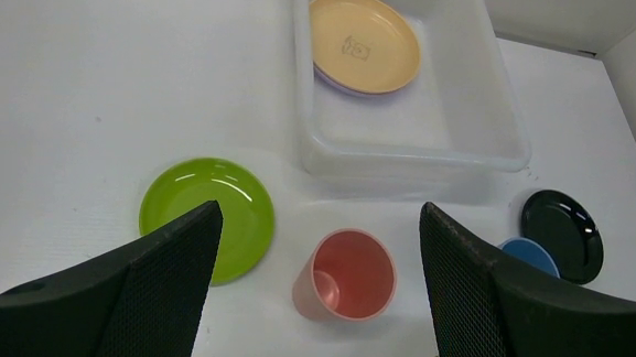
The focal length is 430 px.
Q1. Which way should I push the blue cup located at (x=525, y=249) to get it farther from the coral-red cup located at (x=346, y=282): right or left, from the camera's view?
A1. right

Q2. If some code reports x(the coral-red cup located at (x=346, y=282)) > x(the blue cup located at (x=525, y=249)) for this photo, which way across the image, left or right, does its x-axis run?
A2. left

